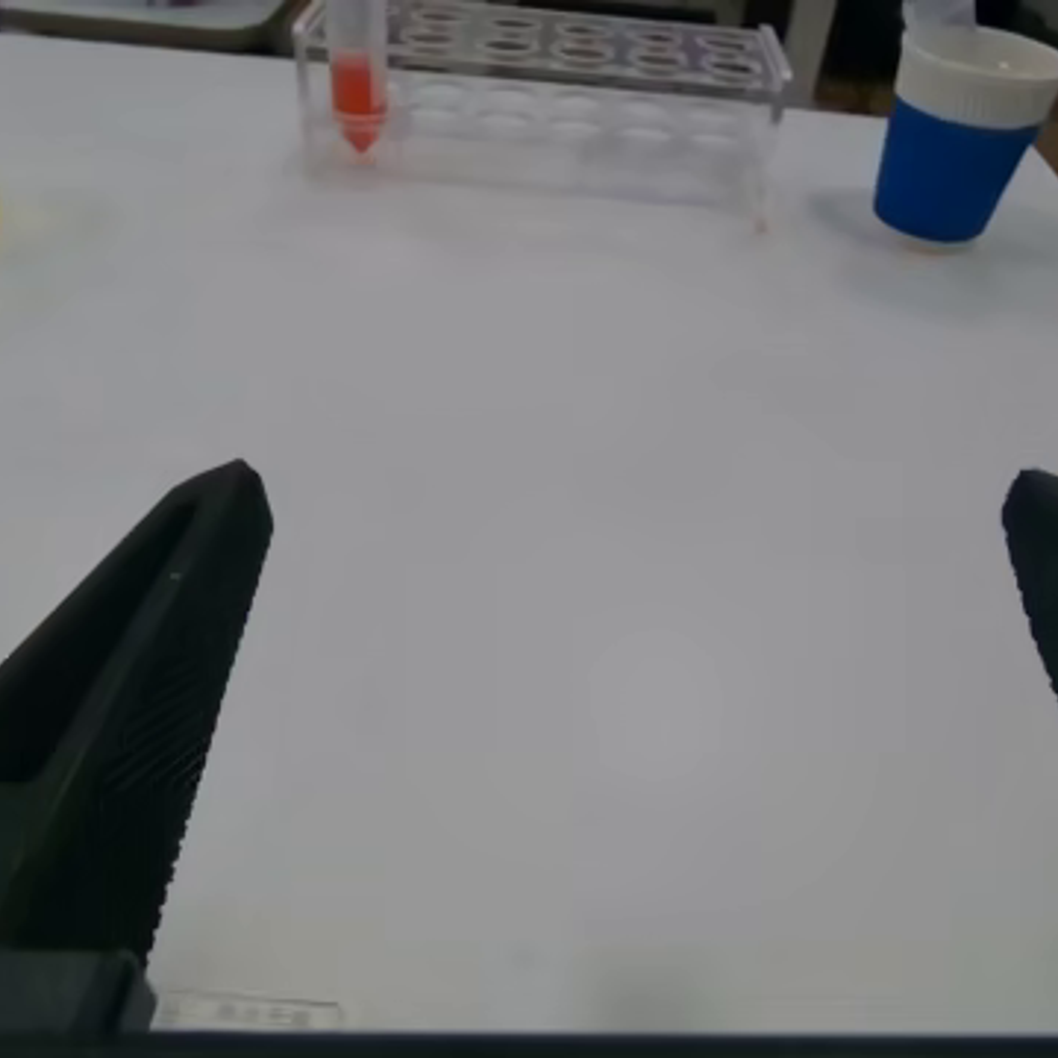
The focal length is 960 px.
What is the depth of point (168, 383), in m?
0.362
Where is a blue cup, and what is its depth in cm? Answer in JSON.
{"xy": [980, 77], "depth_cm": 42.1}
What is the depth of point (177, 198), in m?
0.468
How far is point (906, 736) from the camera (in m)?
0.276
